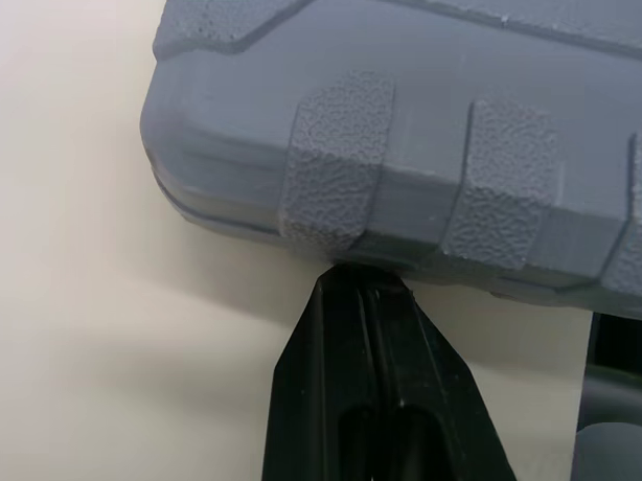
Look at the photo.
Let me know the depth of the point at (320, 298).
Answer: 73 mm.
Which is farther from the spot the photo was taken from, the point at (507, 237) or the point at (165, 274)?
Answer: The point at (165, 274).
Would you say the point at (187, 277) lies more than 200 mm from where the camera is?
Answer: No.
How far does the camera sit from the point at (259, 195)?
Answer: 62 mm.
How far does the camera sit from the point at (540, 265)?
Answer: 62 mm.
